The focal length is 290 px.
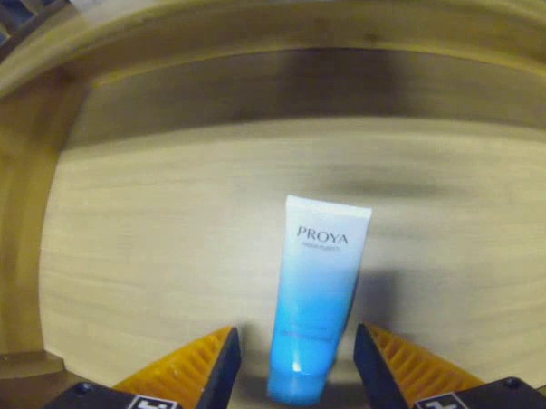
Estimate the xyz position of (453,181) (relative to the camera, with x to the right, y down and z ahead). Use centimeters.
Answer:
(11.5, -1.8, 16.2)

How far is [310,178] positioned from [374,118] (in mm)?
69

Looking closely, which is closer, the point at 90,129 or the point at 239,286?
the point at 239,286

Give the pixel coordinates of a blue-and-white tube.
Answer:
(313,294)

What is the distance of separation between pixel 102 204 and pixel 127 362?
0.451 feet

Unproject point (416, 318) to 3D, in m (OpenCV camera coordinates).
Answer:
(0.081, 0.075, 0.139)

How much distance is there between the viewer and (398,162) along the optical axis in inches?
6.79

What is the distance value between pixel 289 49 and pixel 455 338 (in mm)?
279

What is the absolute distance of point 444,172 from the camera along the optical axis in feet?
0.541

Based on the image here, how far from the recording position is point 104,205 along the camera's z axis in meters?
0.200

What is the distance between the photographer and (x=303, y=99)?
0.658 feet

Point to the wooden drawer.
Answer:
(1,249)

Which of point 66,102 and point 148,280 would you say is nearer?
point 148,280

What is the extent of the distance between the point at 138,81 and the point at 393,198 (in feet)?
0.842

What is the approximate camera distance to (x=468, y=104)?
7.00 inches

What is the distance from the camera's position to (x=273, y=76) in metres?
0.212

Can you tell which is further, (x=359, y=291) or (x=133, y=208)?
(x=133, y=208)

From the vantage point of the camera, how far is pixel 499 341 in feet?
0.395

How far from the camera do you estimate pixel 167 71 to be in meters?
0.236
